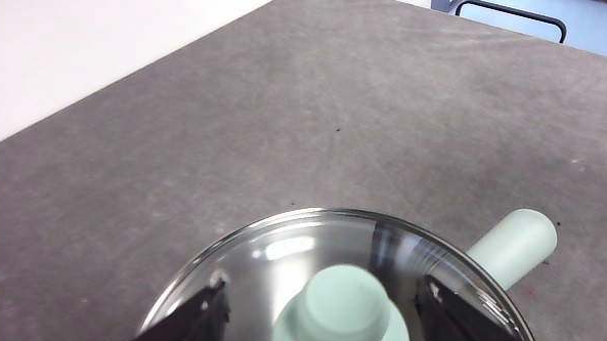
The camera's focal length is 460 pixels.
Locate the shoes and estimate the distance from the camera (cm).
Not in view.
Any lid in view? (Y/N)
Y.
